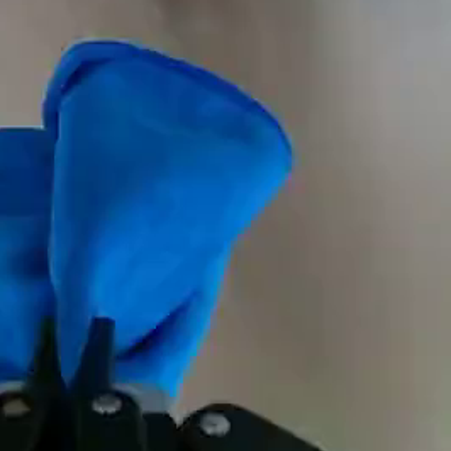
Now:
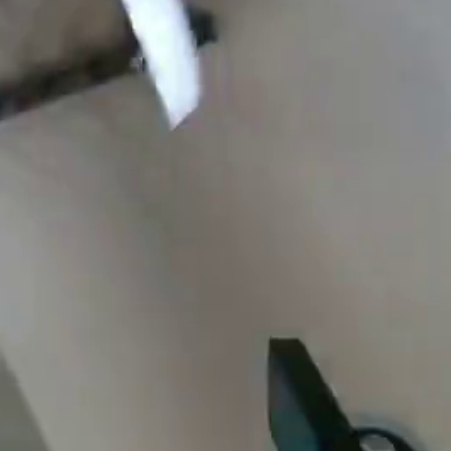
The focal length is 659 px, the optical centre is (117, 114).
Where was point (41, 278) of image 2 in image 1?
hidden
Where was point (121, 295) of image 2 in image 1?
hidden
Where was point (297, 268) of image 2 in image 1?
[331, 134]
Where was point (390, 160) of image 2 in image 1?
[449, 27]
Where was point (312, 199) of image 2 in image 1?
[362, 60]
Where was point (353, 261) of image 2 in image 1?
[388, 132]
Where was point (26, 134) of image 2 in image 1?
out of view
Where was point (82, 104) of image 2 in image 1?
out of view
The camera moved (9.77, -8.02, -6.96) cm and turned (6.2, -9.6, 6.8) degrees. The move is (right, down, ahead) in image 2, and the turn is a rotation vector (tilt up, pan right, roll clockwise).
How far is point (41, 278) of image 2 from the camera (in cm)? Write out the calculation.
Same point in image 1: hidden, so can't triangulate
Depth ≈ 54.1 cm
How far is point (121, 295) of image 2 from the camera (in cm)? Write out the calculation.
Same point in image 1: hidden, so can't triangulate
Depth ≈ 53.7 cm
